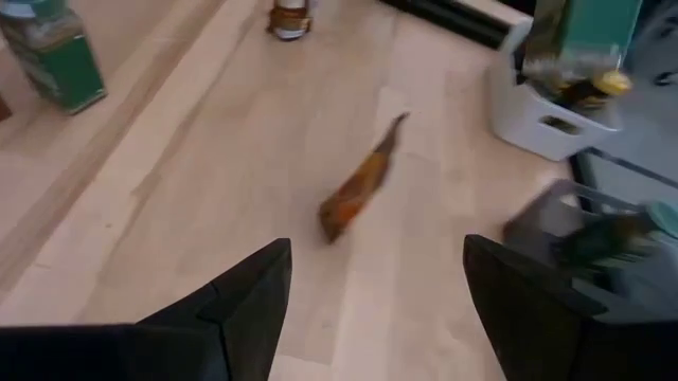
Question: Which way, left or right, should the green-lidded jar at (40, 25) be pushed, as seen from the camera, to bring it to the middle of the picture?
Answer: Right

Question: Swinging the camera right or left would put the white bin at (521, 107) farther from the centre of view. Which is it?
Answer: Left

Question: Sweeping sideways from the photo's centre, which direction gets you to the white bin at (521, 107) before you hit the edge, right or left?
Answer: Right

